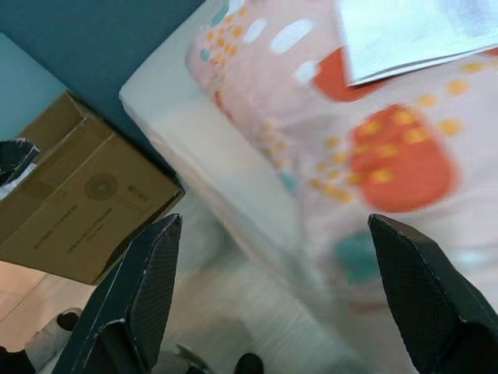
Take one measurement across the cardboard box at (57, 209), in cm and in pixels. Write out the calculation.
True size ≈ 43.1 cm
Endpoints: (9, 262), (124, 139)
Size in the image = √((124 - 9)² + (262 - 139)²) = 168 px
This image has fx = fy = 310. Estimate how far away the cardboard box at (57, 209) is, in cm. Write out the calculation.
Distance = focal length × true size / size in the image = 310 × 43.1 / 168 = 79.5 cm
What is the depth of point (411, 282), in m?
0.08
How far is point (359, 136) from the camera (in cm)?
21.4
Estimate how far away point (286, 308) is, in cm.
75.1
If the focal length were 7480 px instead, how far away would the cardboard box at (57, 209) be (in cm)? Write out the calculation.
Distance = focal length × true size / size in the image = 7480 × 43.1 / 168 = 1919.0 cm
